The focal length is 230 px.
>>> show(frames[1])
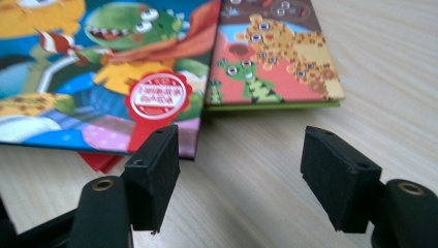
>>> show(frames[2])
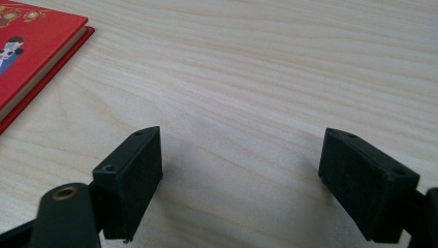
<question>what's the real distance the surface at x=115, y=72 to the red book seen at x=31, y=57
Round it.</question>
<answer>About 4cm.</answer>
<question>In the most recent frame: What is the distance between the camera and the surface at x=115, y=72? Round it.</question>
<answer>About 13cm.</answer>
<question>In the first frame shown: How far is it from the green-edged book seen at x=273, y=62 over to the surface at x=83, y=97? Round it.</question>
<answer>About 12cm.</answer>
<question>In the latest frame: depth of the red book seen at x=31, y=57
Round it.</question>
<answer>About 12cm.</answer>
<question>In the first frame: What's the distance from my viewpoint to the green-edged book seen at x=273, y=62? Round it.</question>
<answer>About 14cm.</answer>
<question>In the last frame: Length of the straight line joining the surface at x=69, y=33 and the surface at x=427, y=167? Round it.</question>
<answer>About 21cm.</answer>
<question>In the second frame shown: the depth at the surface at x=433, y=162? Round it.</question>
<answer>About 11cm.</answer>
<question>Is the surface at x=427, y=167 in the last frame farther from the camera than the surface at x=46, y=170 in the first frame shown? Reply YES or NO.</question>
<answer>NO.</answer>
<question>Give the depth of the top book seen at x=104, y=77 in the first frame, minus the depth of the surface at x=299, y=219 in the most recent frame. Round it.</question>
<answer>4cm.</answer>
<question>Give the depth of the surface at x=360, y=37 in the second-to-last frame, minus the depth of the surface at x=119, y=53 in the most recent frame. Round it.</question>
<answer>5cm.</answer>
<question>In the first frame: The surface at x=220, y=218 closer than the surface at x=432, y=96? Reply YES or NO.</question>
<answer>YES.</answer>
